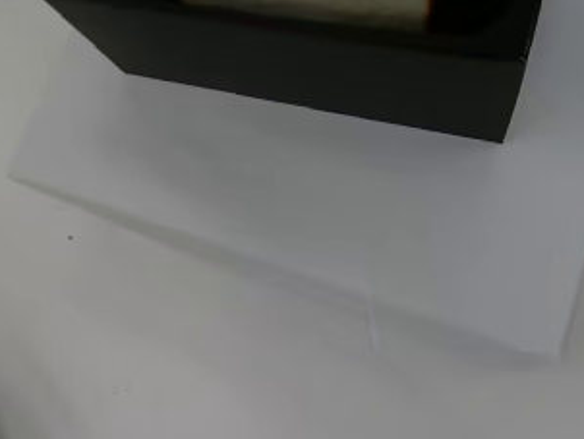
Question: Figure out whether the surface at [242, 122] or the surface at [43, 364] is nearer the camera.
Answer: surface at [242, 122]

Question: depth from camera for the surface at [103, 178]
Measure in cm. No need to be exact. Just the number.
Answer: 30

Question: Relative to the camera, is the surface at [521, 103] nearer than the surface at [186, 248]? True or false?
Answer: true

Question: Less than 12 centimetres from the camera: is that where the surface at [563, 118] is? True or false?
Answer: false

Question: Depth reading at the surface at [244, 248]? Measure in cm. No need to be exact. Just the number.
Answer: 27

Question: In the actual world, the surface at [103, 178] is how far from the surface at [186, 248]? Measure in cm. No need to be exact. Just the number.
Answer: 11

